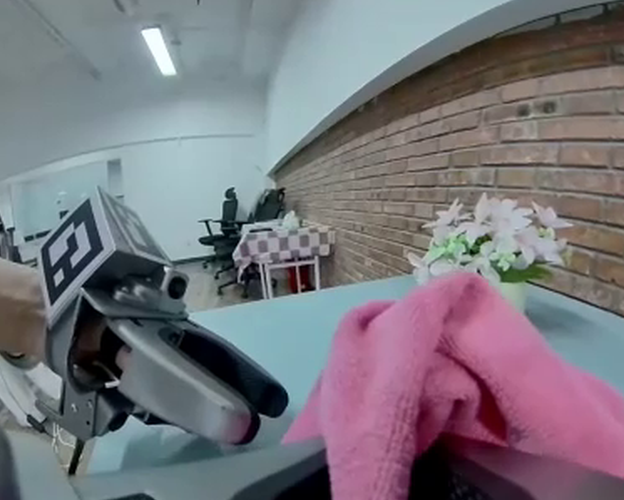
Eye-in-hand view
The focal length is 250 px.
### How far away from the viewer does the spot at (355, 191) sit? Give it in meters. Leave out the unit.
1.39

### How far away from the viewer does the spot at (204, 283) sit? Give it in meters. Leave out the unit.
3.29

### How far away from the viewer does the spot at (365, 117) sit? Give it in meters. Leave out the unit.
1.22

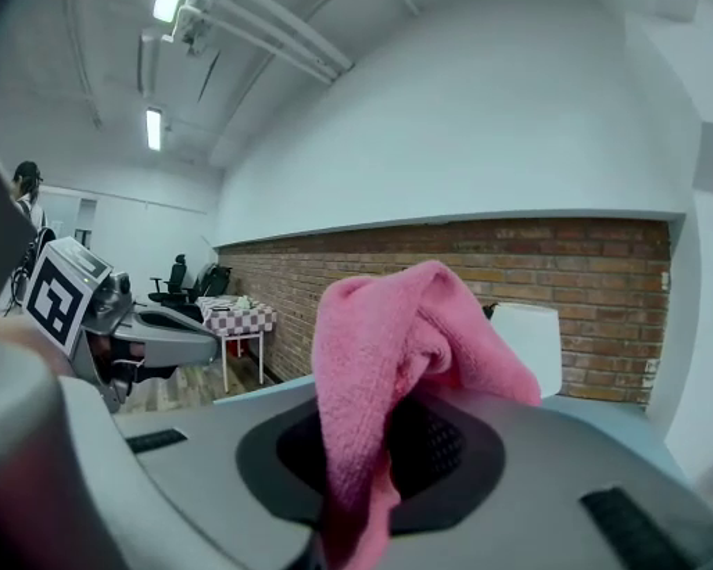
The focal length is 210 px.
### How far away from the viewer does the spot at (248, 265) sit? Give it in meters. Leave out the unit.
2.45

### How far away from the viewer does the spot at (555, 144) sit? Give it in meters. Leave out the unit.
0.42

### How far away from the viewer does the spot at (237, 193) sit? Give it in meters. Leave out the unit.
2.62

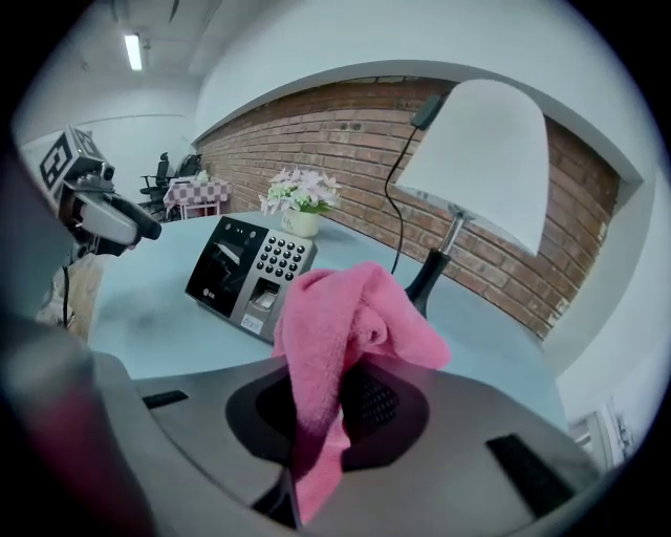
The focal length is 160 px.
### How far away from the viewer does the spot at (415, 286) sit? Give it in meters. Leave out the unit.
0.24

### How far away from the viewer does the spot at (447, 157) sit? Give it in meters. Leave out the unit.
0.11

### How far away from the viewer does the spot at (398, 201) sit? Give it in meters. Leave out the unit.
0.53

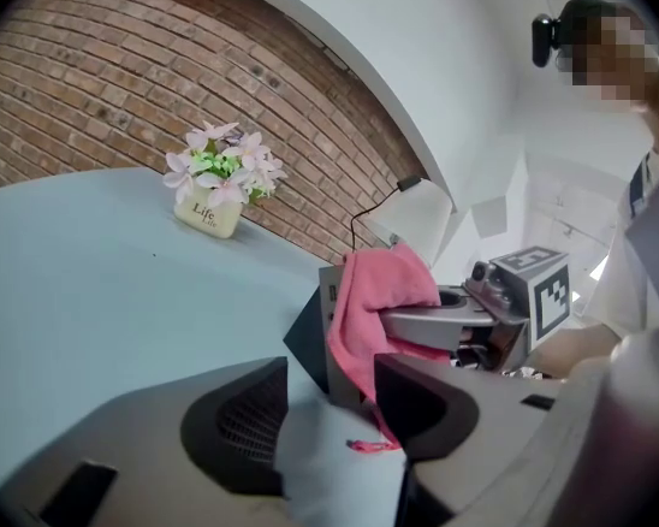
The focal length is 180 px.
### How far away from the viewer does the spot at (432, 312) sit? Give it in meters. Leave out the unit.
0.14

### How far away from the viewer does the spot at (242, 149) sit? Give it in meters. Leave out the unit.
0.24

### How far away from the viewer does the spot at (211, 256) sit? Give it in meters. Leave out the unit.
0.23

